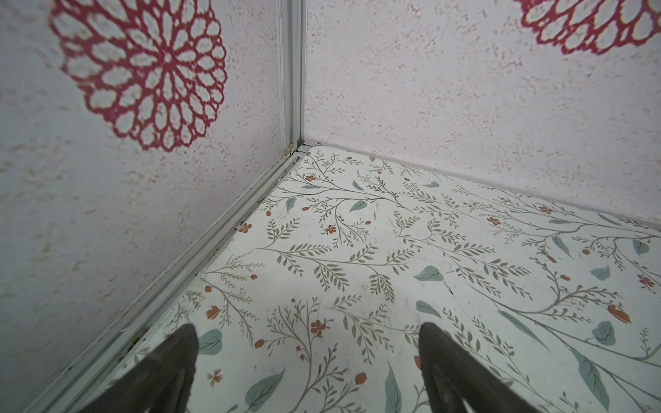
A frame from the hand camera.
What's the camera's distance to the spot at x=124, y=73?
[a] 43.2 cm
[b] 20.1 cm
b
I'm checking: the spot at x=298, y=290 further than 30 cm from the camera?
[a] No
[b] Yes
a
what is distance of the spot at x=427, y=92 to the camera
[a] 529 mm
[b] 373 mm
b
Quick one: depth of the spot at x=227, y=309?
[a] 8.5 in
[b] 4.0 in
a
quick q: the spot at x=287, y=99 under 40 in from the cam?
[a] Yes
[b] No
a
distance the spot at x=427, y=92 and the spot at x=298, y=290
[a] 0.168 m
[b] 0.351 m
b
